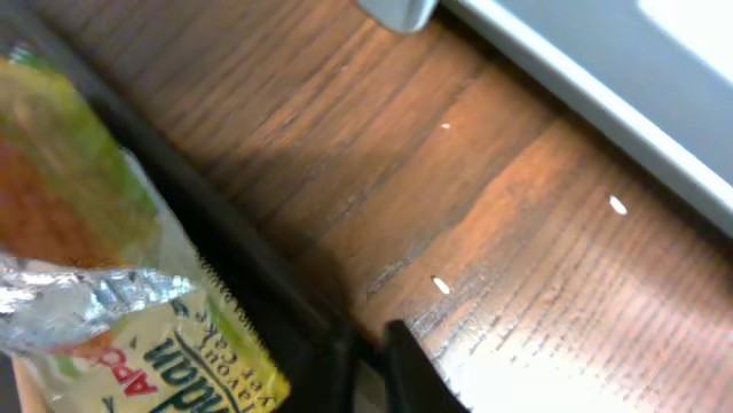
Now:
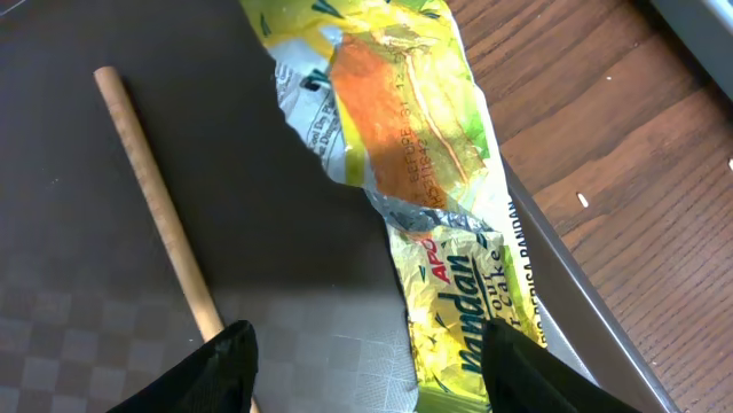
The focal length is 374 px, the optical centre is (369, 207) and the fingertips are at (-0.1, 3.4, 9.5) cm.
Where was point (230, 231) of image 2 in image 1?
out of view
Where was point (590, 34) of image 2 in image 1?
[412, 78]
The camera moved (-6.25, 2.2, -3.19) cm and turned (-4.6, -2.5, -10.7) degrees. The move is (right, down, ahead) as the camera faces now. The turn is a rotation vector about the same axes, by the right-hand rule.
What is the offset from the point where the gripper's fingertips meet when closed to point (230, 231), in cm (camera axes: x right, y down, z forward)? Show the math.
Match in image 1: out of view, so can't triangulate
Depth by eye ≈ 14.4 cm
Right of the camera = (x − centre x) × depth ÷ focal length = (230 − 369) × 14.4 ÷ 374 = -5.4 cm
Down from the camera = (y − centre y) × depth ÷ focal length = (231 − 207) × 14.4 ÷ 374 = 0.9 cm
Offset = (right, down, depth) − fingertips = (-5.4, 0.9, 14.4) − (-0.1, 3.4, 9.5) = (-5.3, -2.5, 4.9) cm
Between the fingers? no
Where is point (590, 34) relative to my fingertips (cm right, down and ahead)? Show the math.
Match in image 1: (412, 78)
Lens distortion: small
With the camera's turn undone = (412, 78) rotated by (4.6, 2.5, 10.7) degrees = (457, 55)
Disparity in x = 457 − 590 = -133 px
Pixels from centre = 457 − 369 = 88 px
Depth = (focal length × move right − pixels from centre × move ahead) ÷ disparity = (374 × (-6.25) − 88 × (-3.19)) ÷ (-133) = (-2337.5 − (-280.72)) ÷ (-133) = -2056.78 ÷ (-133) = 15.5 cm
Right of the camera = (x − centre x) × depth ÷ focal length = (590 − 369) × 15.5 ÷ 374 = 9.2 cm
Down from the camera = (y − centre y) × depth ÷ focal length = (34 − 207) × 15.5 ÷ 374 = -7.2 cm
Offset = (right, down, depth) − fingertips = (9.2, -7.2, 15.5) − (-0.1, 3.4, 9.5) = (9.3, -10.6, 6.0) cm
Between the fingers? no
